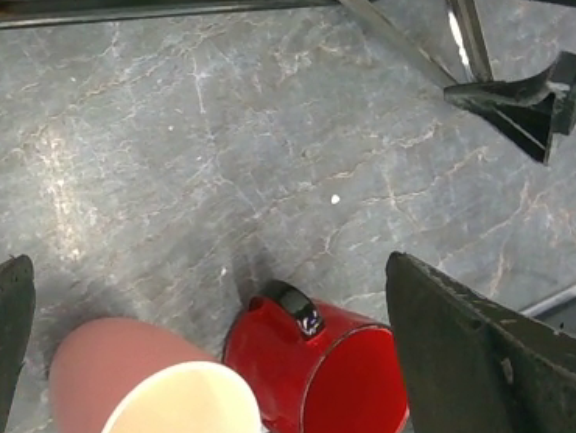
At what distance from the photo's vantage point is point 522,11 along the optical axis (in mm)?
529

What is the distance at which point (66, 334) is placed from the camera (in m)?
0.327

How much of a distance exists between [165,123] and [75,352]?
135 millimetres

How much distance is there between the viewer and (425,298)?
0.412ft

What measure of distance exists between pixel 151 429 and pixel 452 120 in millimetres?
330

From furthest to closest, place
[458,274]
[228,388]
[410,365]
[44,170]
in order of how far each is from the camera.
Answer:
1. [458,274]
2. [44,170]
3. [228,388]
4. [410,365]

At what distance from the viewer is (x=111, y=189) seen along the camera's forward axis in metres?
0.330

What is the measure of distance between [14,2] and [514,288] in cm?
48.1

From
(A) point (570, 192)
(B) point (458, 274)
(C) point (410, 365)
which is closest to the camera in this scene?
(C) point (410, 365)

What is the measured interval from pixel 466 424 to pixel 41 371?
0.275m

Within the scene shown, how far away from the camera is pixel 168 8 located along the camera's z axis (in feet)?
1.019

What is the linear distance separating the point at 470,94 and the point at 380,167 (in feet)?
0.279

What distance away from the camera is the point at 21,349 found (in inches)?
5.30

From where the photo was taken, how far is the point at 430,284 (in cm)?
12.5

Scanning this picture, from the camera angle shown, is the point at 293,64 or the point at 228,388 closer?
the point at 228,388

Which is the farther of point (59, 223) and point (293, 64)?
point (293, 64)

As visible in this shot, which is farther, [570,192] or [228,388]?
[570,192]

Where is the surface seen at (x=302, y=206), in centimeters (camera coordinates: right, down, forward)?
(0.9, -0.7, 41.6)

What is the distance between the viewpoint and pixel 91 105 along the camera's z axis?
0.316m

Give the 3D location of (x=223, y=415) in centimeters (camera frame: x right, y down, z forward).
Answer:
(-3.2, 9.6, 29.8)

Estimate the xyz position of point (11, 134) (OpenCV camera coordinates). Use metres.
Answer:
(-0.140, -0.041, 0.293)

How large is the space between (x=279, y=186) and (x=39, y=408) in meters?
0.197

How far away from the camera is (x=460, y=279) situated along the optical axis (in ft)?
1.742
